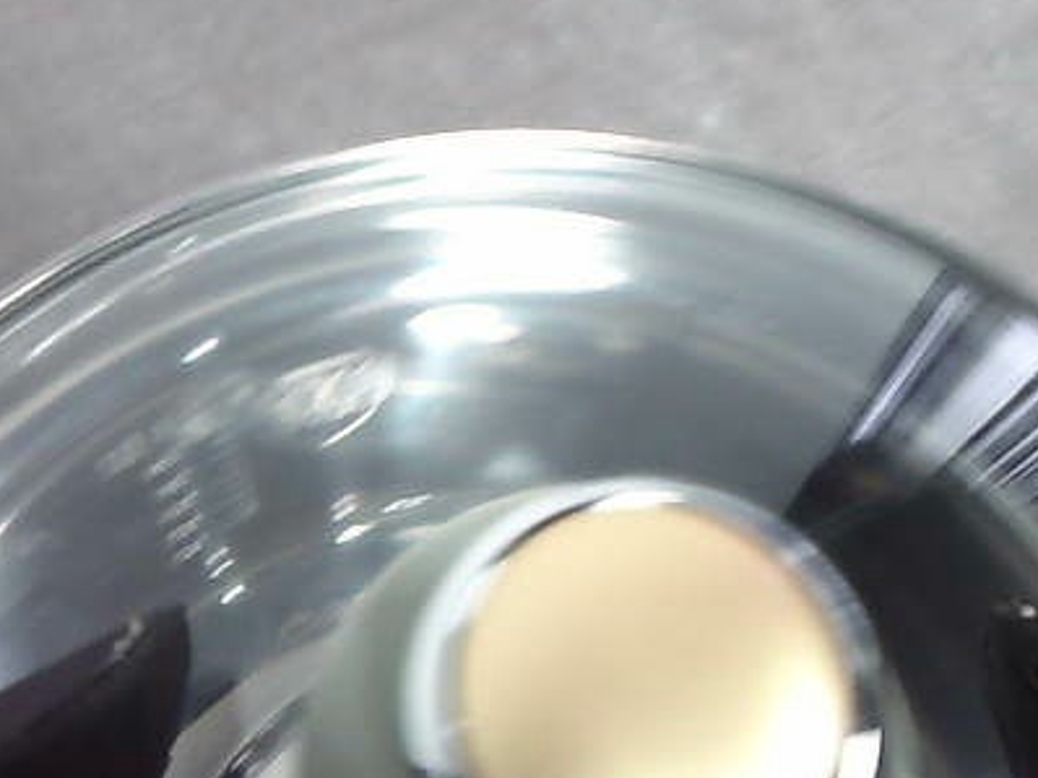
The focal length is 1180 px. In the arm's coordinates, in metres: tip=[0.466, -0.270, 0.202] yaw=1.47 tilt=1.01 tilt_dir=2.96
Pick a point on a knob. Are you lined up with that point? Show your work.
Knob: pixel (638, 716)
Going straight down, the gripper lands at: (590, 638)
Gap right in the image ≈ 0.003 m
Gap up in the image ≈ -0.013 m
Image right, in the arm's axes = (cos(yaw), sin(yaw)) = (cos(1.47), sin(1.47)) = (0.101, 0.995)
Image up, in the arm's axes = (-sin(yaw), cos(yaw)) = (-0.995, 0.101)
Move = gap right × image right + gap up × image up = 0.003 × (0.101, 0.995) + (-0.013) × (-0.995, 0.101) = (0.013, 0.002) m
Target = tip + move = (0.466, -0.270) + (0.013, 0.002) = (0.479, -0.268) m
Distance to move = √(0.013² + 0.002²) = 0.013 m
Lined up (within 0.02 m)? 0.013 < 0.02, so yes
